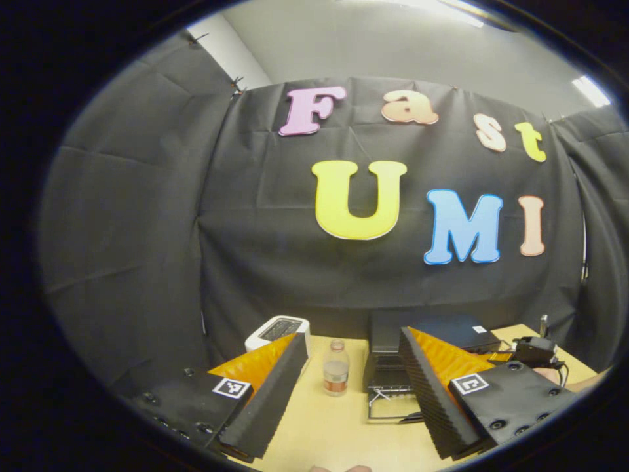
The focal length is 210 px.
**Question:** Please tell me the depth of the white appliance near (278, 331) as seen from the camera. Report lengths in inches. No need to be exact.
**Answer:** 22 inches

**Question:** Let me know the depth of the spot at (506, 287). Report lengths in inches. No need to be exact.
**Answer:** 24 inches

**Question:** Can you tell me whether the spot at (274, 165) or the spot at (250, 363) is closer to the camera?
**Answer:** The spot at (250, 363)

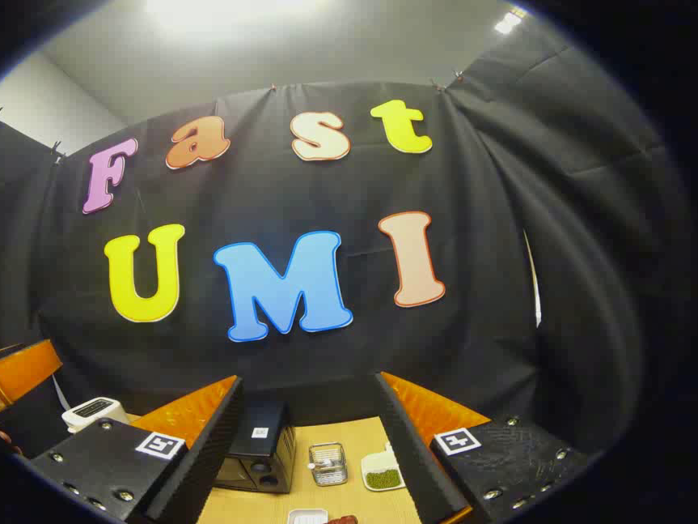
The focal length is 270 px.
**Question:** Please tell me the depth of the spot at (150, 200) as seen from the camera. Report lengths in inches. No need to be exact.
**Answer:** 24 inches

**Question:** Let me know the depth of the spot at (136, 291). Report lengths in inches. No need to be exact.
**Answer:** 22 inches

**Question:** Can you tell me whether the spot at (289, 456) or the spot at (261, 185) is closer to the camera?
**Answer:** The spot at (289, 456)

